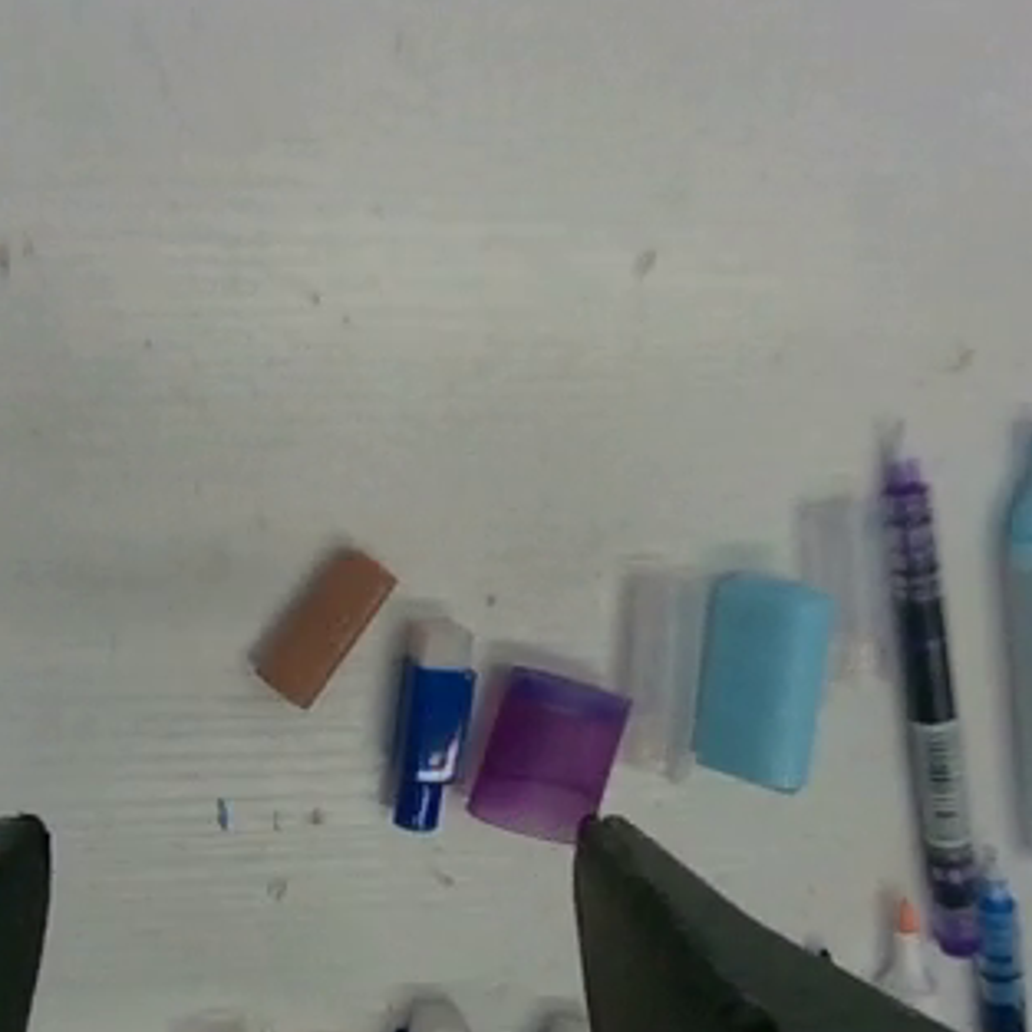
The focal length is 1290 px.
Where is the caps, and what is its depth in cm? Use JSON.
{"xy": [545, 753], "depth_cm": 24.9}
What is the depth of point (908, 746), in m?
0.28
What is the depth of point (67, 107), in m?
0.22
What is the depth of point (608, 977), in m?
0.13
